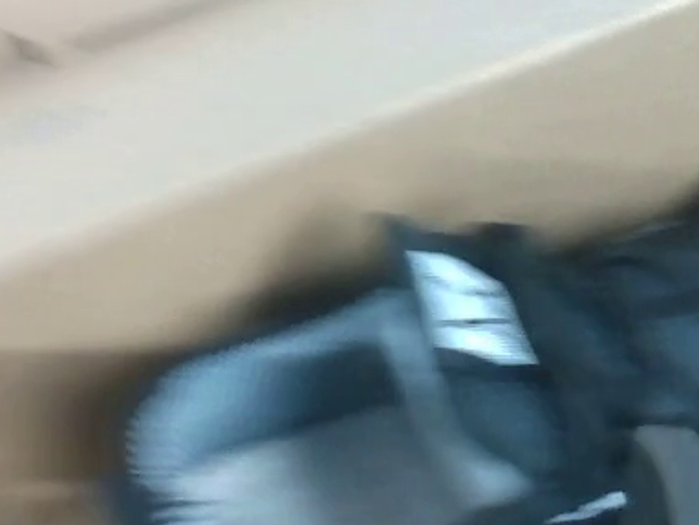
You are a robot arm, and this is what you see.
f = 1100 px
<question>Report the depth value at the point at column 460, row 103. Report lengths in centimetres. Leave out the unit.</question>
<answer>31.1</answer>
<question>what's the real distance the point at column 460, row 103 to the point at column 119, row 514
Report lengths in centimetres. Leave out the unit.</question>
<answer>15.2</answer>
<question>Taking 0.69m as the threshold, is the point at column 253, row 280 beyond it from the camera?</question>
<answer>no</answer>
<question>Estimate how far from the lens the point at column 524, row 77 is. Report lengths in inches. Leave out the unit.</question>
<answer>12.3</answer>
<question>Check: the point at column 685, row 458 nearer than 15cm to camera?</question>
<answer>yes</answer>
